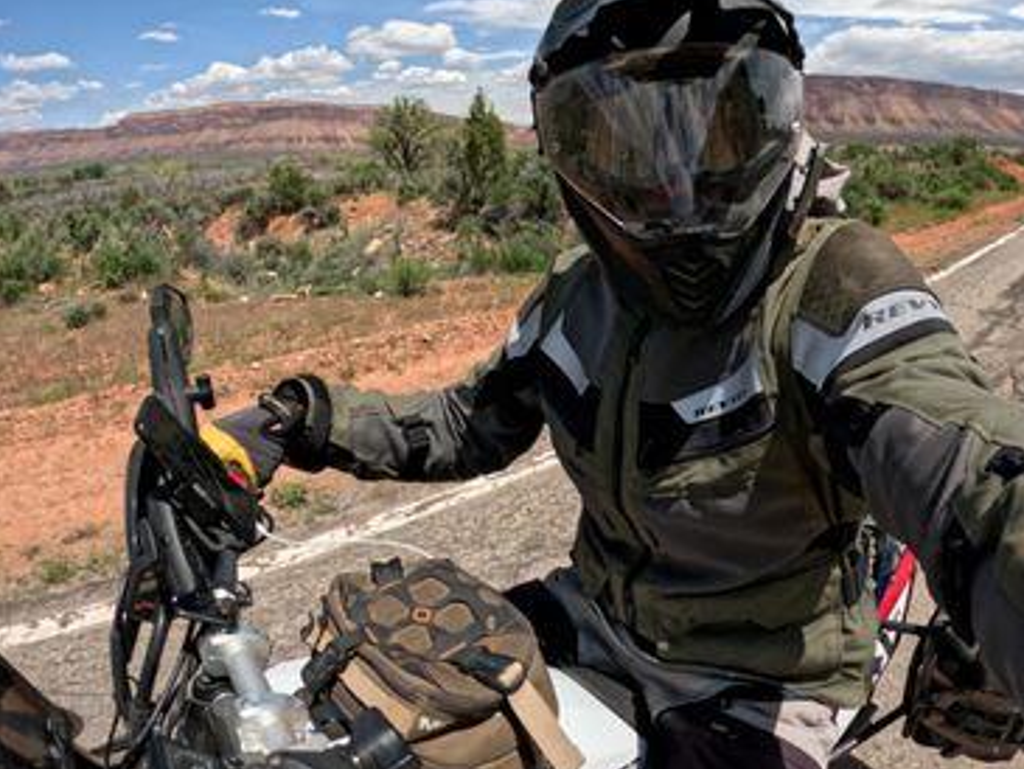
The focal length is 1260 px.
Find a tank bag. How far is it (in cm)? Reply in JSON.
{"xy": [439, 674], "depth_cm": 106.0}
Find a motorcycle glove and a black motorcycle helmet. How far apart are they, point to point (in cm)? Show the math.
Motorcycle glove: pixel (276, 430), depth ~ 131.4 cm
Black motorcycle helmet: pixel (674, 124), depth ~ 118.5 cm
Gap across the image ~ 51.0 cm
Depth gap = 131.4 - 118.5 = 12.9 cm
Distance = sqrt(gap across the image**2 + depth gap**2) = sqrt(51.0**2 + 12.9**2) = 52.6 cm
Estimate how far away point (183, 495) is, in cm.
105.2
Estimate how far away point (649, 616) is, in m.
1.229
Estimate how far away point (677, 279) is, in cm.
116.7
